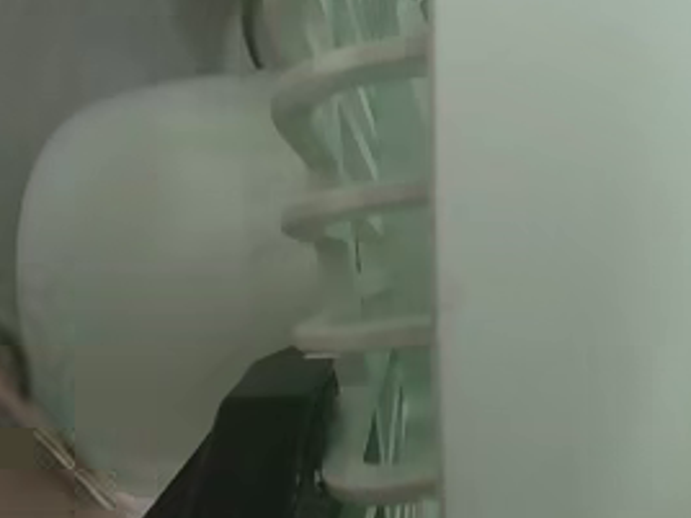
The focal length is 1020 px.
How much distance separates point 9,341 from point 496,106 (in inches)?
3.15

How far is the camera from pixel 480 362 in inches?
2.30

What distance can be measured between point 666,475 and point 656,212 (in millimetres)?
15

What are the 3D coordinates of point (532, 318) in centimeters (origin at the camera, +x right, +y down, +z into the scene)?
(1.1, 0.3, 5.8)

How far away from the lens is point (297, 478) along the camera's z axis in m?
0.070

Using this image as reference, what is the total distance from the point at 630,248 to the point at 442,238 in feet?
0.036

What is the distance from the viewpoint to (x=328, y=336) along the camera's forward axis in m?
0.077

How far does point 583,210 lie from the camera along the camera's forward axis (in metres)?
0.057

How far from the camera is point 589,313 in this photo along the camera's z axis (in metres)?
0.057

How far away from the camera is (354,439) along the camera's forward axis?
7.4 centimetres

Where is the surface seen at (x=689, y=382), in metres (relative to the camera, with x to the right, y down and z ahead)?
(0.020, 0.007, 0.056)

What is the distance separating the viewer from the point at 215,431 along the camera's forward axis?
0.076 m

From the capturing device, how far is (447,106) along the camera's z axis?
60 mm

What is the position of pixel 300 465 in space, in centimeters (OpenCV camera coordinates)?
(-0.3, 1.4, 7.1)

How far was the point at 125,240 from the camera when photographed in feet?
0.377
